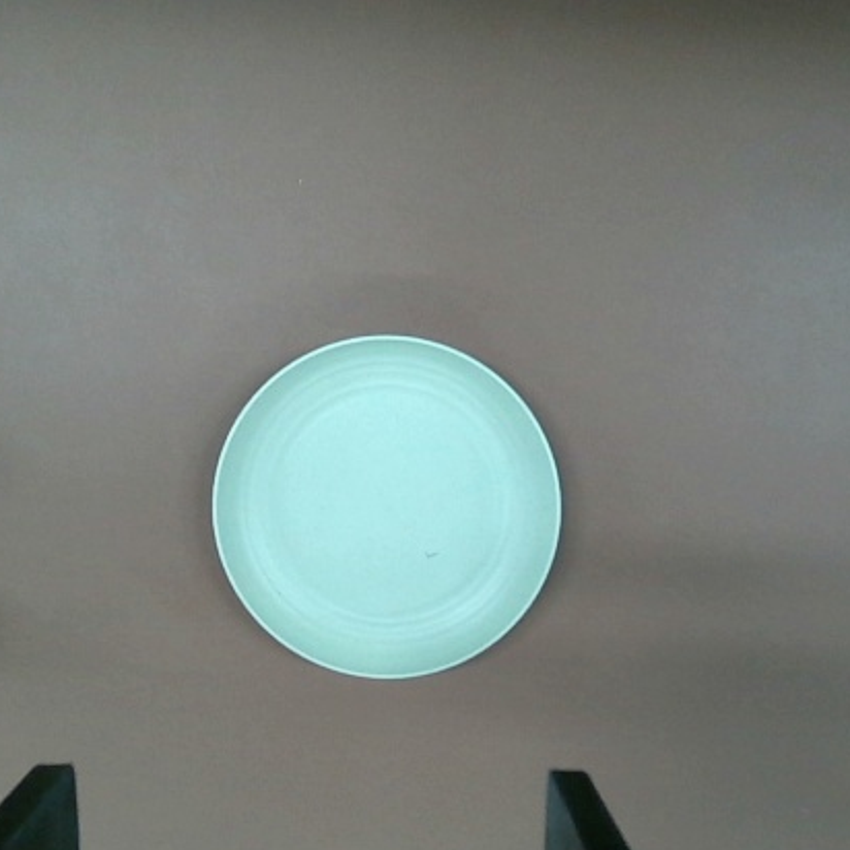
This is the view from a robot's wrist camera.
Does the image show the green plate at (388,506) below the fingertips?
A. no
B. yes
A
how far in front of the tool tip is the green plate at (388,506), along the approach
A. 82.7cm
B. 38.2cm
B
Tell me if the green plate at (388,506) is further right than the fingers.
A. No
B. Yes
B
